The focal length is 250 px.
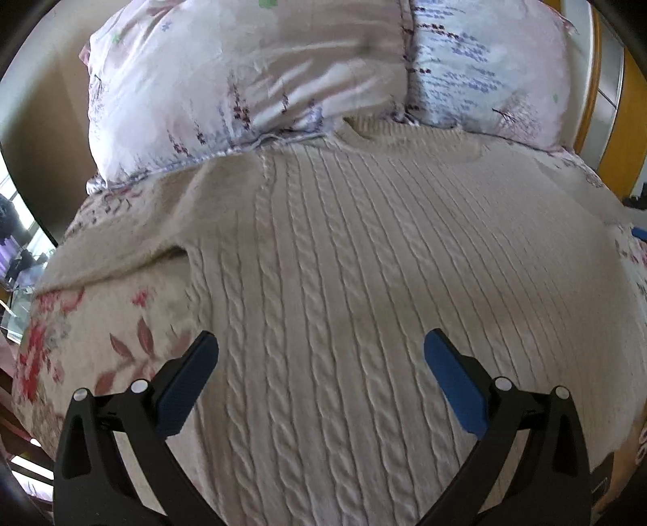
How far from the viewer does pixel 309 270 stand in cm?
16.9

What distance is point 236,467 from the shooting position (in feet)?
0.297

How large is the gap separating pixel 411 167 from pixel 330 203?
0.113 metres

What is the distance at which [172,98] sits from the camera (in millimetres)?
220

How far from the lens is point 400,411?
10.8 cm

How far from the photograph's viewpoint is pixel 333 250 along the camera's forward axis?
0.179 metres

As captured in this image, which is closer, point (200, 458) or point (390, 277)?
point (200, 458)

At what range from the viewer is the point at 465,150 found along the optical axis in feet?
0.917

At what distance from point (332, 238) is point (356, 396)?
0.115 meters

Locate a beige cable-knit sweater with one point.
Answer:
[364,263]

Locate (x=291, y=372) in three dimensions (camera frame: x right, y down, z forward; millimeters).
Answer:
(-17, 59, 126)

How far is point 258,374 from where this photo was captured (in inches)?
4.94

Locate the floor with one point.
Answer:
(16, 344)

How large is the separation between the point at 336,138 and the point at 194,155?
0.665ft

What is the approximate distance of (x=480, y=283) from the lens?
0.151 meters

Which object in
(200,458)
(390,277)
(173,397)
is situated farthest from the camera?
(390,277)

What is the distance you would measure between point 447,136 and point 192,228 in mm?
351

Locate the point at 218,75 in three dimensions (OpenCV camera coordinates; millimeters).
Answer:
(-125, -227, 214)
